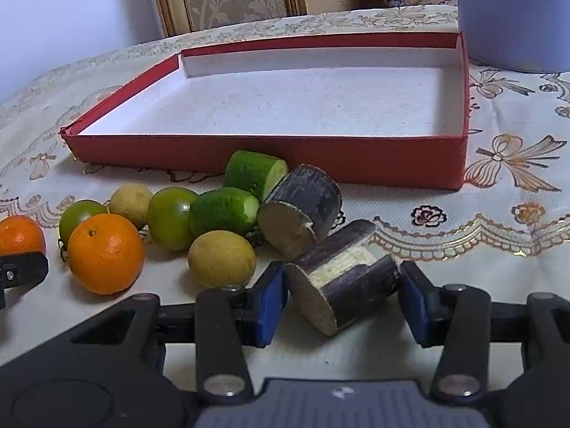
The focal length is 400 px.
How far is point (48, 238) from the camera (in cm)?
22.4
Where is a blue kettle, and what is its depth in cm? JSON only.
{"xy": [530, 0], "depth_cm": 31.9}
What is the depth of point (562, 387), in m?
0.05
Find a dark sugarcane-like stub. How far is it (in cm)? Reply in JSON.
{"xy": [339, 282], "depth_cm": 12.5}
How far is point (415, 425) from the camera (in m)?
0.05
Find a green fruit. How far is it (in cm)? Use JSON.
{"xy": [169, 204], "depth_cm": 19.4}
